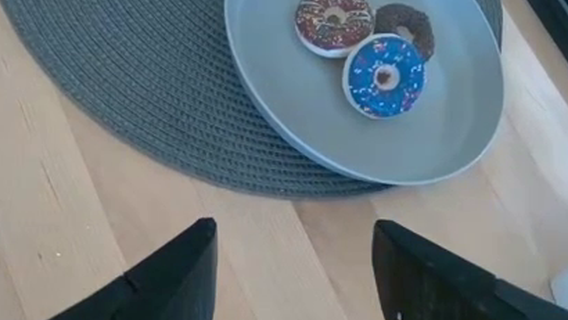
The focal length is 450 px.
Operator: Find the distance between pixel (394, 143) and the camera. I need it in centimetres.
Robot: Maybe 28.4 cm.
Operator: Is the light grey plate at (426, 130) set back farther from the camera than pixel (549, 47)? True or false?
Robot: false
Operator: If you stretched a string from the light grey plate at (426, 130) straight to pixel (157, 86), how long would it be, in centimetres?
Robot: Looks like 17.1 cm.
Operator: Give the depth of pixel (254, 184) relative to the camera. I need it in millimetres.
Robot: I'd estimate 244 mm.
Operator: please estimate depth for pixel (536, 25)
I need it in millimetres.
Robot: Pixel (536, 25) sits about 393 mm away.
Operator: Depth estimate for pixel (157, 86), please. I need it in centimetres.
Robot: About 24.5 cm from the camera.
